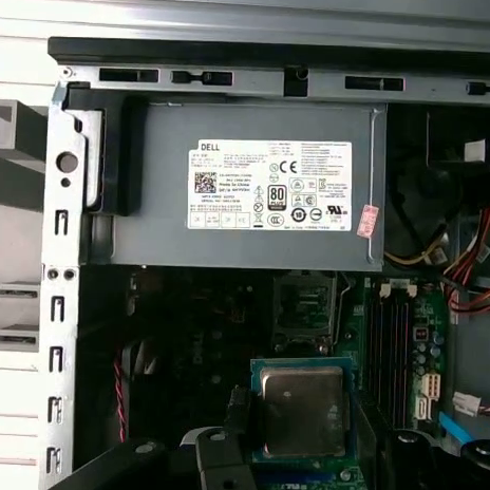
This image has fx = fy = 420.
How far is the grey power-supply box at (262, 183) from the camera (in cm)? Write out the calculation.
Real span ≈ 11.4 cm
Edges: (143, 181), (383, 187)
Span in the image = √((383 − 143)² + (187 − 181)²) = 240 px
Distance from the camera = focal length × real span ÷ span in the image = 420 × 11.4 ÷ 240 = 19.9 cm
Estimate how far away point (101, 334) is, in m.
0.21
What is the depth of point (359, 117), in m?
0.20
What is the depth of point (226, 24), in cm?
36.0
